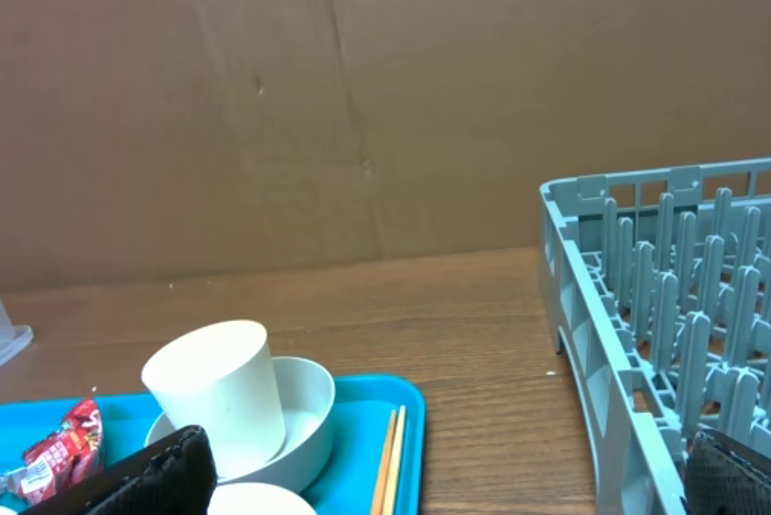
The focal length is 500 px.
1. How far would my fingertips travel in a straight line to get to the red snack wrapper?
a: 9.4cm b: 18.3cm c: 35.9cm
c
